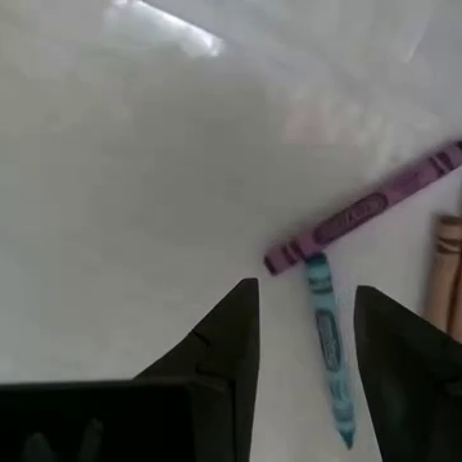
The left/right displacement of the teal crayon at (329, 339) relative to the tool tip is 0.5 inches to the right.
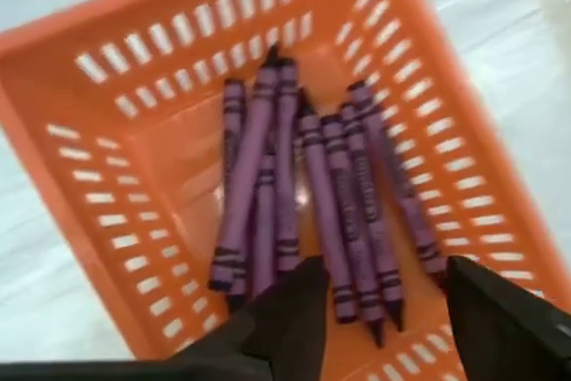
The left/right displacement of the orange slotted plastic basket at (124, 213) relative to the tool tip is 3.1 inches to the left.
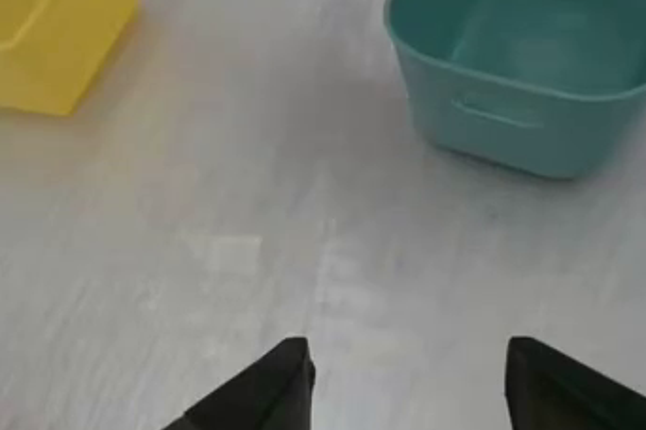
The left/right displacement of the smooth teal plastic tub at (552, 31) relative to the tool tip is 3.3 inches to the right.
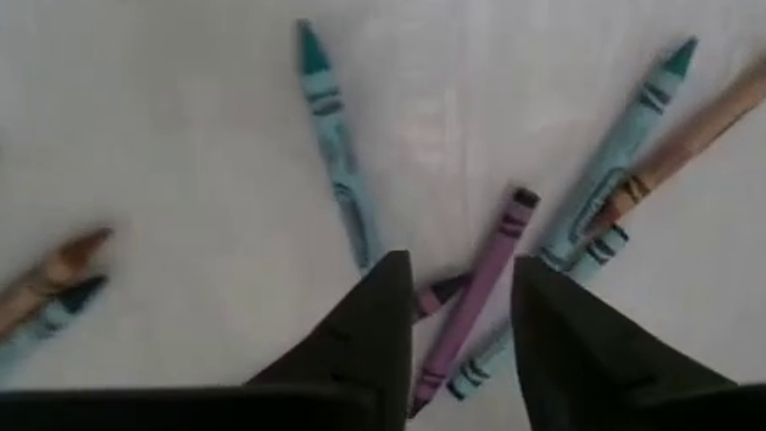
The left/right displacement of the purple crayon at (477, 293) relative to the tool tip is 0.5 inches to the right.
